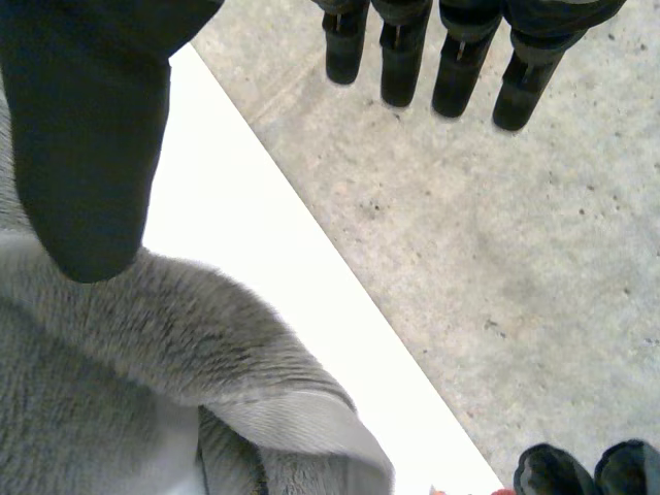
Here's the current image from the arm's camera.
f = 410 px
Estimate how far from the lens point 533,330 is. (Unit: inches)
18.9 in, roughly.

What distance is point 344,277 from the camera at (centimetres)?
Estimated at 50.9 cm.

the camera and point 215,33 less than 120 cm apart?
Yes.

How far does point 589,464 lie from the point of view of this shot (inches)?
Maybe 18.5 in.

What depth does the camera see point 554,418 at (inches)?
About 18.9 in from the camera.

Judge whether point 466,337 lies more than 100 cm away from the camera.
No.

